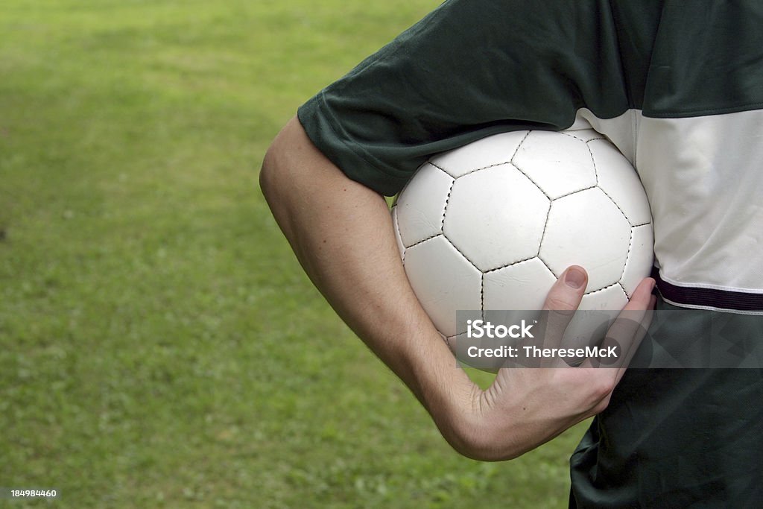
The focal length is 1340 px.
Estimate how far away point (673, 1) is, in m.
1.021
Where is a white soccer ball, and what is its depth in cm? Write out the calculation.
Pixel: (522, 223)
Opposite edges: (399, 242), (648, 208)
Apparent size = √((648 - 399)² + (242 - 208)²) = 251 px
Physical size ≈ 21.3 cm
Depth = focal length · physical size / apparent size = 1340 · 21.3 / 251 = 113.7 cm
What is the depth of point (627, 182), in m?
1.133
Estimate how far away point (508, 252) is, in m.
1.131
